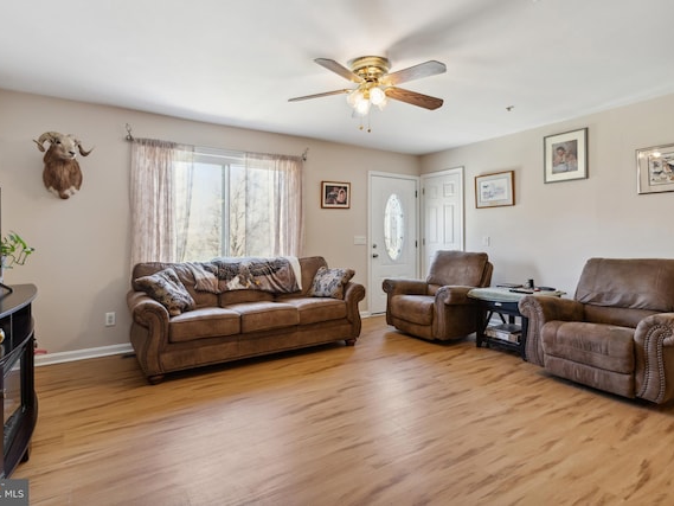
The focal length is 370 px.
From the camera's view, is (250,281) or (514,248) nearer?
(250,281)

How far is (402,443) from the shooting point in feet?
6.85

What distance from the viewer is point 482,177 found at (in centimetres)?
505

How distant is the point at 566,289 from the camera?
4230 millimetres

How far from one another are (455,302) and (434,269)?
0.90 m

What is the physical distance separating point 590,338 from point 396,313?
2034 mm

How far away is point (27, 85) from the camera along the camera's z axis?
3110 mm

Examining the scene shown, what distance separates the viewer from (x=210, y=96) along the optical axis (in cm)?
340

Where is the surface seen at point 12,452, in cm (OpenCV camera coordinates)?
(-150, 92, 168)

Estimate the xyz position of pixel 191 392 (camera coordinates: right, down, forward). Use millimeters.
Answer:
(-1095, 1047, 2772)

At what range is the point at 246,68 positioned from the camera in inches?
113

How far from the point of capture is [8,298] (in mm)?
1889

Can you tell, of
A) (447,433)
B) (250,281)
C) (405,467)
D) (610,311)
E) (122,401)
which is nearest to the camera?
(405,467)

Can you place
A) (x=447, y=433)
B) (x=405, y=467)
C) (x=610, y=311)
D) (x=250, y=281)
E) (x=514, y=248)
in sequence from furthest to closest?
(x=514, y=248), (x=250, y=281), (x=610, y=311), (x=447, y=433), (x=405, y=467)

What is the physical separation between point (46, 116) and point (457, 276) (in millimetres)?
4526

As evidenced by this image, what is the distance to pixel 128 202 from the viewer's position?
12.2 ft

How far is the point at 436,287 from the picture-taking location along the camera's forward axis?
4.70m

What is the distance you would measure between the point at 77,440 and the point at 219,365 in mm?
1371

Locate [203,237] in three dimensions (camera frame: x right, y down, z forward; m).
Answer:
(-1.51, -0.17, 4.17)

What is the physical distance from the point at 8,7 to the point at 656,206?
5144 millimetres

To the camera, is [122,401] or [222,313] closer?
[122,401]

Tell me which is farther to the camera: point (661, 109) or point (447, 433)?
point (661, 109)

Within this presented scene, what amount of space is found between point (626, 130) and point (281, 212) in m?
3.66
